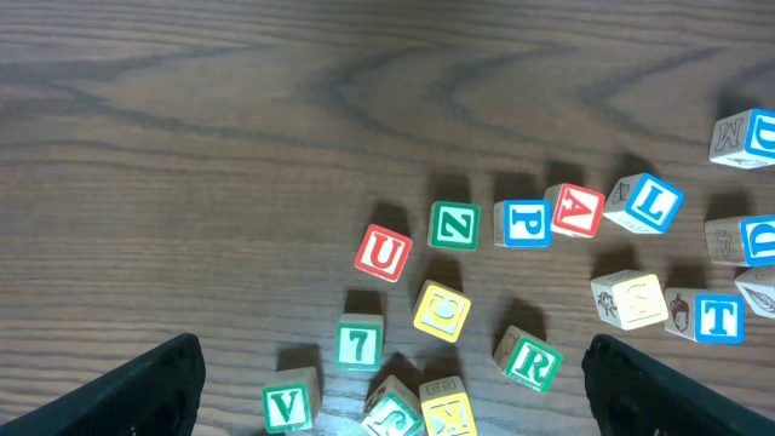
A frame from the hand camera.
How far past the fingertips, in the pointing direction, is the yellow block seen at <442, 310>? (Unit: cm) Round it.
The yellow block seen at <442, 310>: 13 centimetres.

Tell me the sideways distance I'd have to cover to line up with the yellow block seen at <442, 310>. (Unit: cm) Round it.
It comes to 3 centimetres to the right.

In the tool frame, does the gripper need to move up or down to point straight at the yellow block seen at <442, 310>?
Move down.

